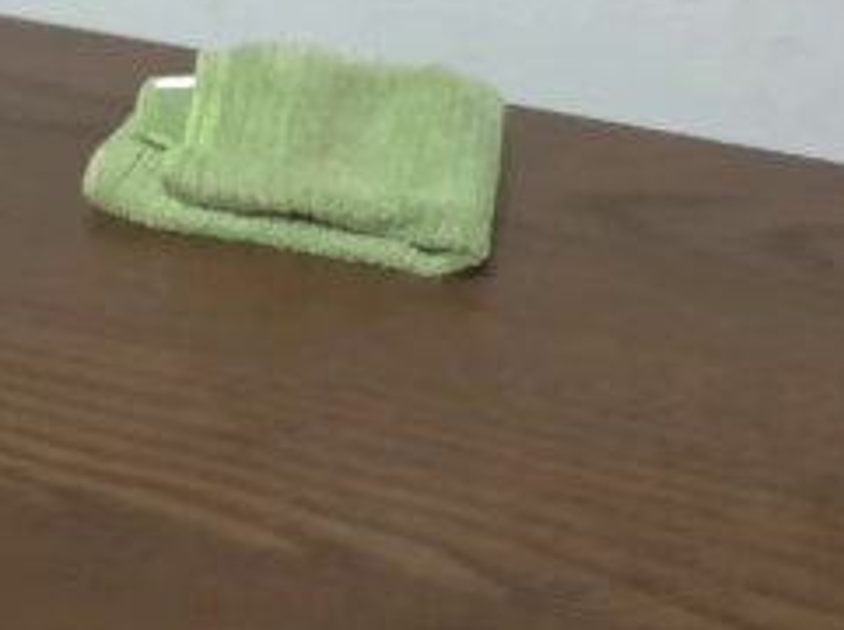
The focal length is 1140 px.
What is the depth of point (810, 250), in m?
0.523
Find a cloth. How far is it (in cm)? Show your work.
Location: (323, 152)
Opposite edges: (131, 118), (497, 182)
Apparent size = sqrt((497 - 131)^2 + (182 - 118)^2) = 372 px
Real size ≈ 16.0 cm
Distance = focal length * real size / apparent size = 1140 * 16.0 / 372 = 49.0 cm
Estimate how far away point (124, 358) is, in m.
0.398
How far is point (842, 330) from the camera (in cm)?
46.8
